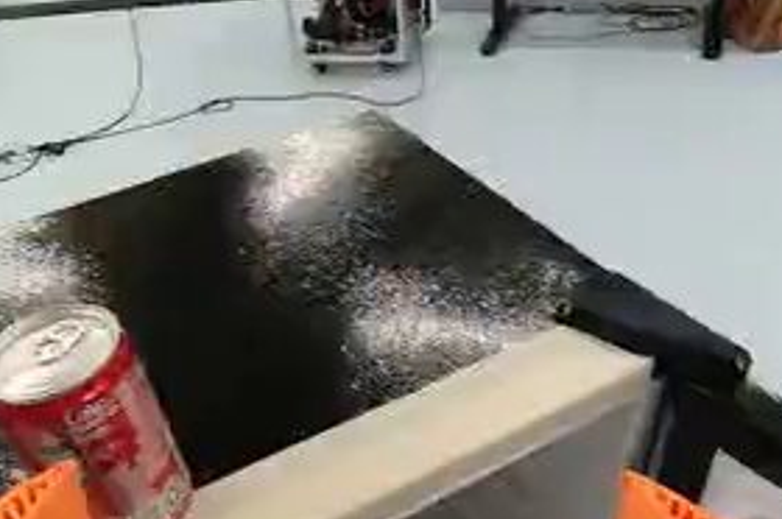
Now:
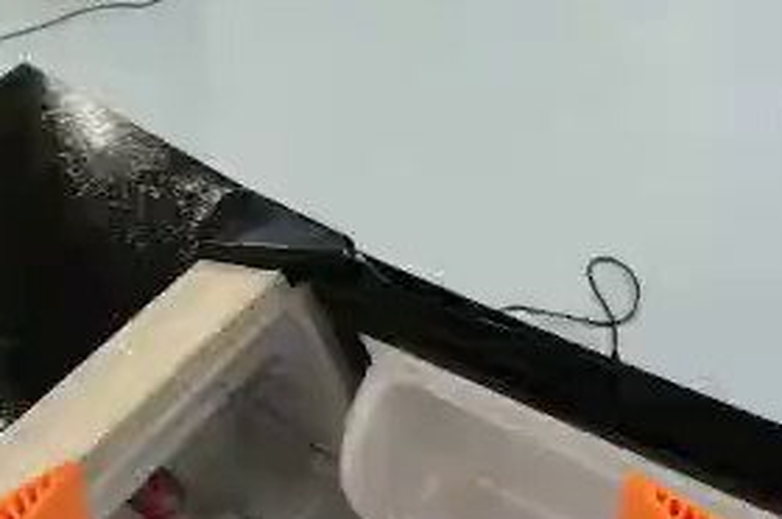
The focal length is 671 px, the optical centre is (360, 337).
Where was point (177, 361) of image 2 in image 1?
[535, 414]
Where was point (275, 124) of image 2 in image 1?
hidden
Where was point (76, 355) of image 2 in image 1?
[421, 376]
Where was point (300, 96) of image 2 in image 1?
hidden
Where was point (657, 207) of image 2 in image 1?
out of view
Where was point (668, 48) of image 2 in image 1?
out of view
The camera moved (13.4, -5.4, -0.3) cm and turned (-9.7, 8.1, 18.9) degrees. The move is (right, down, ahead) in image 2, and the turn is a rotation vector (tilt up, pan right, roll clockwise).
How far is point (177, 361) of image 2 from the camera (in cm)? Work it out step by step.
Same point in image 1: (535, 414)
Lens distortion: small
With the camera's turn undone = (535, 414) rotated by (9.7, -8.1, -18.9) degrees = (435, 257)
Disparity in x = 435 − 177 = 258 px
Pixels from centre = 435 − 360 = 75 px
Depth = (focal length × move right − pixels from centre × move ahead) ÷ disparity = (671 × 13.4 − 75 × (-0.3)) ÷ 258 = (8991.4 − (-22.5)) ÷ 258 = 9013.9 ÷ 258 = 34.9 cm
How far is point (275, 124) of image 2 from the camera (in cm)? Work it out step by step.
Same point in image 1: hidden, so can't triangulate
Estimated depth ≈ 184.2 cm
